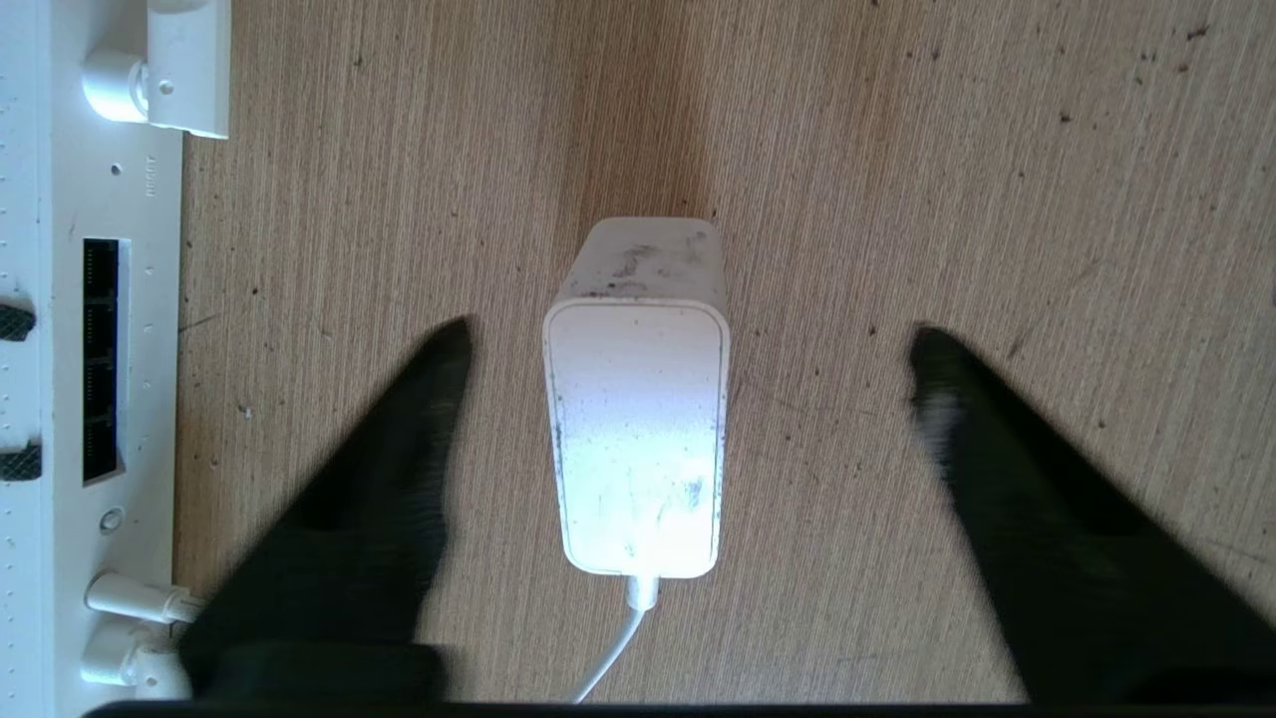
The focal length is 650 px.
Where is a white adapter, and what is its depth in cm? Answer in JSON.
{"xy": [635, 322], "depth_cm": 10.3}
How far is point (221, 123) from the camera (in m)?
0.153
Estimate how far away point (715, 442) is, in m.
0.111
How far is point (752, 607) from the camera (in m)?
0.181
